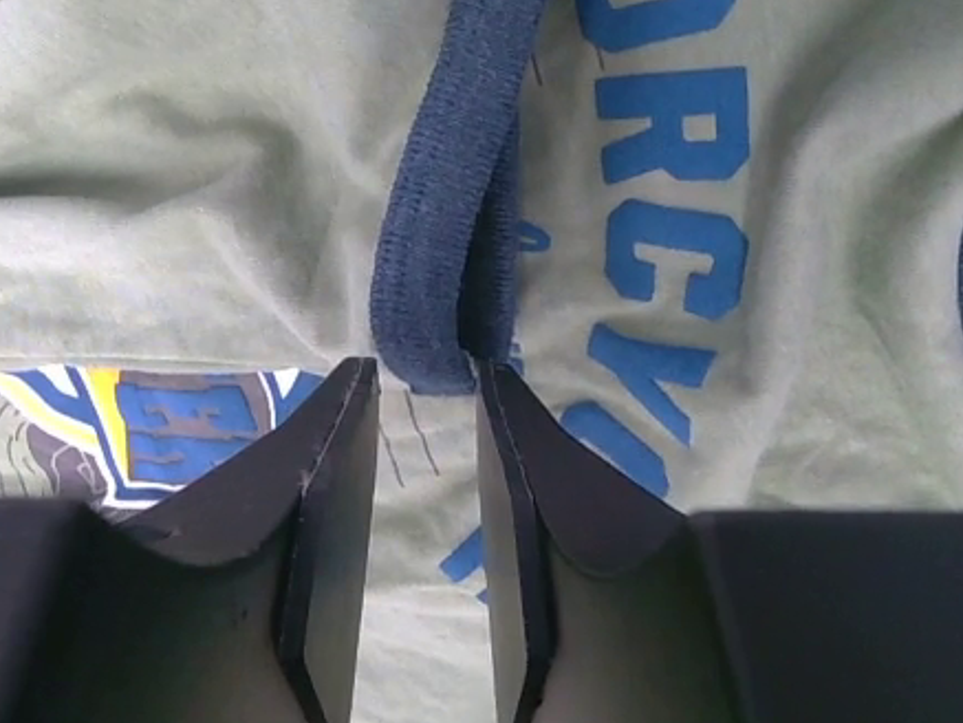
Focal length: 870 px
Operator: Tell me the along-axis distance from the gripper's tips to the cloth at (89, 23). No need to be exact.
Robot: 7cm
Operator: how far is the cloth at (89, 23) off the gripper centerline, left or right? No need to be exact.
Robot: left by 7cm
